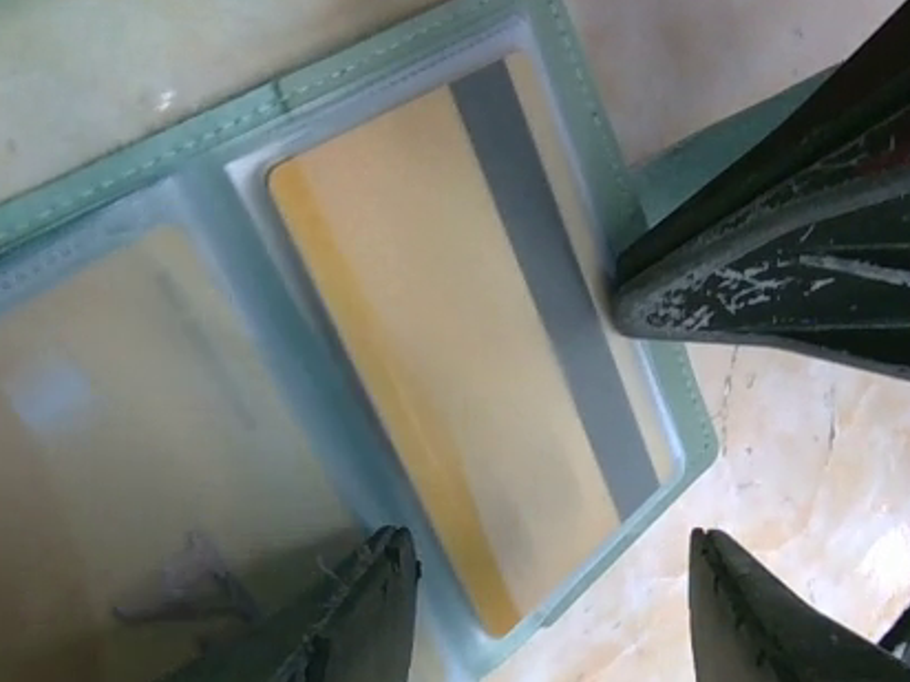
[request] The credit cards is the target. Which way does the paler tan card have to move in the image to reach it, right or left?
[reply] right
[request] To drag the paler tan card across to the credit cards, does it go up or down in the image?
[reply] up
